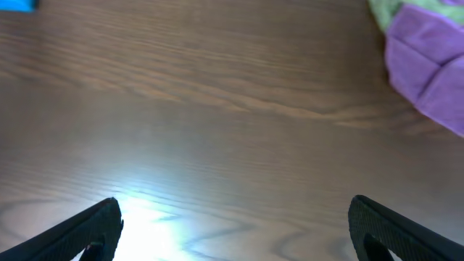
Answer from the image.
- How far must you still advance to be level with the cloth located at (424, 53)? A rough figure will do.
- 32 centimeters
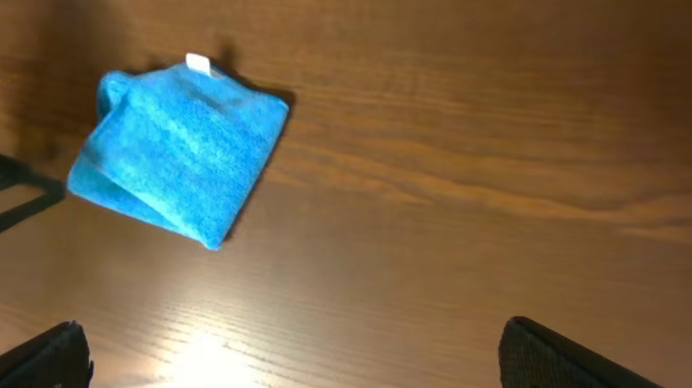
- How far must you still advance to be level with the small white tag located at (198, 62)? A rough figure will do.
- 31 centimeters
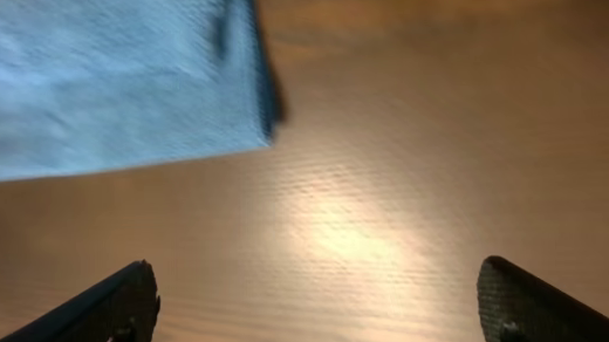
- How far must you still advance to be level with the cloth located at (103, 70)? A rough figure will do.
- 14 centimeters
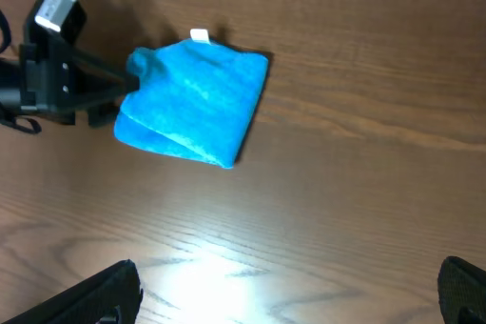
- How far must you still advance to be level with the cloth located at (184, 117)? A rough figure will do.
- 29 centimeters
